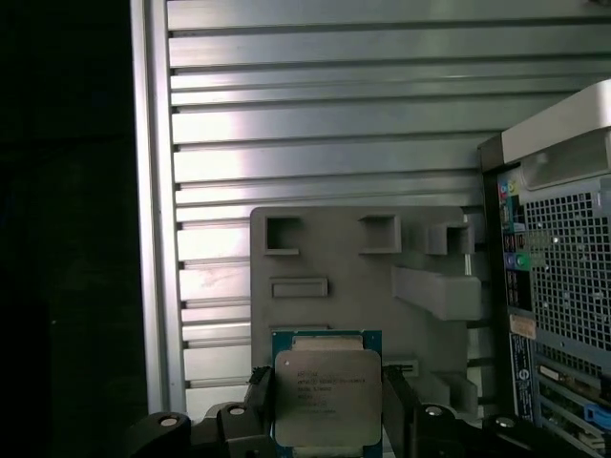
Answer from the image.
depth of the grey holder block at (364,277)
Give it in millimeters. Format: JSON
Answer:
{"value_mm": 381}
Camera-wise, the cpu at (327,385) or point (292,130), which is closer? Format: JSON
Answer:
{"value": "cpu at (327,385)"}
Judging from the image, how far is the grey holder block at (364,277) from point (316,417) (millimeters)? Format: JSON
Answer:
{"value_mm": 241}
Length of the straight line joining the cpu at (327,385) and point (292,130) (millimeters)? Format: JSON
Answer:
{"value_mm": 293}
What's the distance to point (63,239) from the camera position (millimeters)? Format: JSON
Answer:
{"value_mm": 1181}
Depth estimate for point (560,156), please. Give it in millimeters. Format: JSON
Answer:
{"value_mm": 291}
Answer this for the image: point (608,184) closer to the camera than point (468,119)? Format: JSON
Answer:
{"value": true}
Need to know if point (351,300) is further from the camera than point (316,417). Format: JSON
Answer:
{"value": true}
